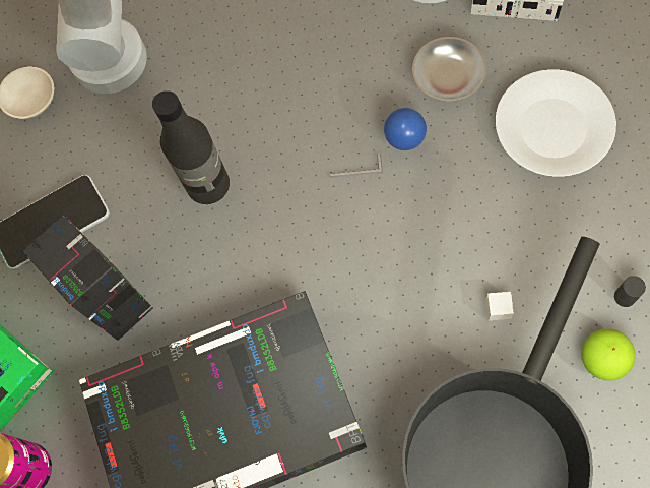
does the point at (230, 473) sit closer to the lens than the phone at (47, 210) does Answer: yes
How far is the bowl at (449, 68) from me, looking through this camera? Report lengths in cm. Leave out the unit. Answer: 122.4
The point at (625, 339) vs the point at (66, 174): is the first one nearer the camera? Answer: yes
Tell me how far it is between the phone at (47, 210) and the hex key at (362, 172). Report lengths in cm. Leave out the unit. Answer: 42.7
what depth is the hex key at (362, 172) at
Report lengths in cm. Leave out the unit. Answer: 118.2
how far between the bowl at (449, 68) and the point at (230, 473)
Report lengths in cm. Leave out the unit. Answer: 61.2
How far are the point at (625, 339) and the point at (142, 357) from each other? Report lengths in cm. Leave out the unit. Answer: 57.3
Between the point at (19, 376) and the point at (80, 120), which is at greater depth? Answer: point at (80, 120)
